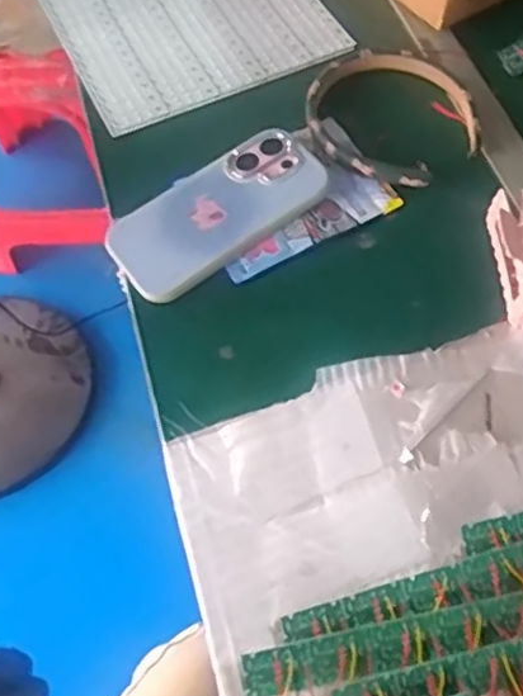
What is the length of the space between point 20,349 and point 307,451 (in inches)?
35.97

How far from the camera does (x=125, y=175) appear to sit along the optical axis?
69.6 centimetres

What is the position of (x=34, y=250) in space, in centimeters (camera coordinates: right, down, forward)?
(-39.0, -17.6, 140.6)

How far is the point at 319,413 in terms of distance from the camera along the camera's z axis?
502 mm

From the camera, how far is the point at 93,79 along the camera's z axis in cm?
66.7

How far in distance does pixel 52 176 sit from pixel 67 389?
47.1cm

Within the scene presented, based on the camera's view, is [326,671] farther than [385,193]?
No

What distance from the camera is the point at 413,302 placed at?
1.801ft

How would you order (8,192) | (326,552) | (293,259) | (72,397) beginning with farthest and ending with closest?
(8,192), (72,397), (293,259), (326,552)

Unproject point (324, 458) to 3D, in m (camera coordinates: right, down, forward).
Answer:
(0.041, 0.068, 0.490)

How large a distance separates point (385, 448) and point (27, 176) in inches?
48.91

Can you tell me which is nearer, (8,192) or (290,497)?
(290,497)

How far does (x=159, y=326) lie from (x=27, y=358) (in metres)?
0.801

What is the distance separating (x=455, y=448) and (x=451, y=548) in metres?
0.060

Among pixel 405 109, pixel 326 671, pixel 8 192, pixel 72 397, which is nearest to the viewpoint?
pixel 326 671

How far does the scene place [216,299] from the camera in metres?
0.564

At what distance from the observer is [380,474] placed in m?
0.482

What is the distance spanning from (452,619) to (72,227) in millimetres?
1100

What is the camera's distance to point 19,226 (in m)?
1.356

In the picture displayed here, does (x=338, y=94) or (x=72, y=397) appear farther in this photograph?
(x=72, y=397)

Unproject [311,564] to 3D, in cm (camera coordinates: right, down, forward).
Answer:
(3.1, 12.5, 46.5)

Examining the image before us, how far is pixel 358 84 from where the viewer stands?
2.095ft

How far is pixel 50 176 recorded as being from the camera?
1.534 m
